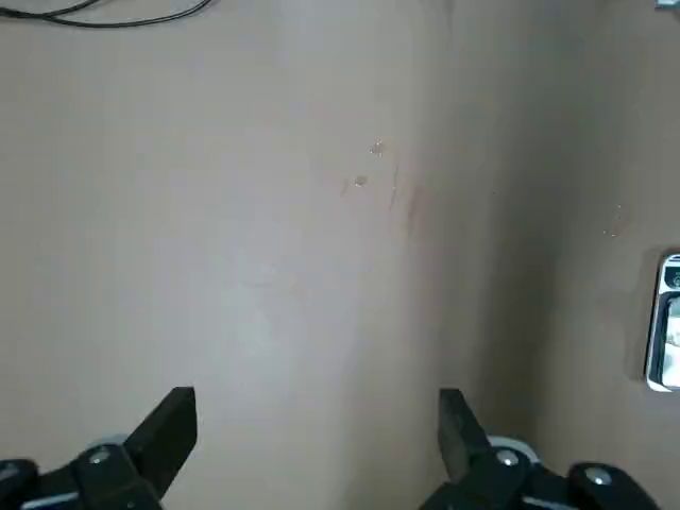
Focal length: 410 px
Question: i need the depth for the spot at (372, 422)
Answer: approx. 25.3in

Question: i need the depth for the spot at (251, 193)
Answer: approx. 23.7in

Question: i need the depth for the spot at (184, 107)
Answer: approx. 23.2in

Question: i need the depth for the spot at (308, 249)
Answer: approx. 24.1in

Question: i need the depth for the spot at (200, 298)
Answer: approx. 24.6in

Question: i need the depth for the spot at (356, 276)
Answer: approx. 24.2in

